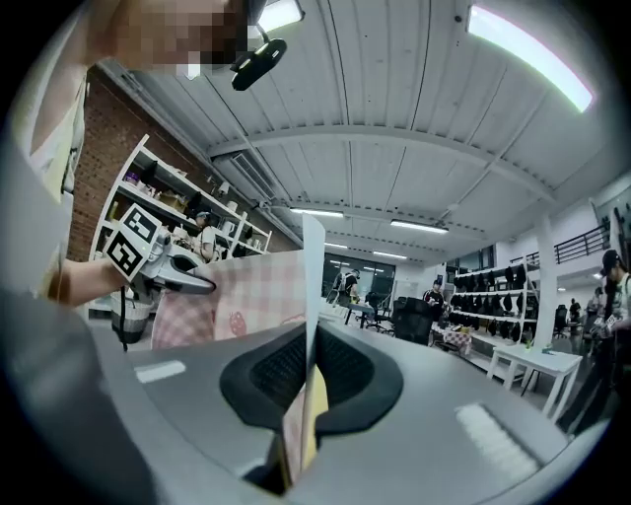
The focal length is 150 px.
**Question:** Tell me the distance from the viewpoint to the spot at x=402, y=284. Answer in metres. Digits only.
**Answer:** 4.31

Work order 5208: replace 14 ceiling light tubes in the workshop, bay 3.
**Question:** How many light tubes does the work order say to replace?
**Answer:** 14 light tubes.

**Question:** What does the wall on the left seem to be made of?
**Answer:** Reddish-brown brick.

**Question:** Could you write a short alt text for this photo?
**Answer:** A fisheye view of a large indoor workspace with shelves, tables and several people under a white ribbed ceiling.

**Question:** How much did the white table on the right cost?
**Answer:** I can't tell the table's price from a photo.

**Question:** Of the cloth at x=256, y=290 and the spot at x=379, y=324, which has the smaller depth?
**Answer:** cloth at x=256, y=290

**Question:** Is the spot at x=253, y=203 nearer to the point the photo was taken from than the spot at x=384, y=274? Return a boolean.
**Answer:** true

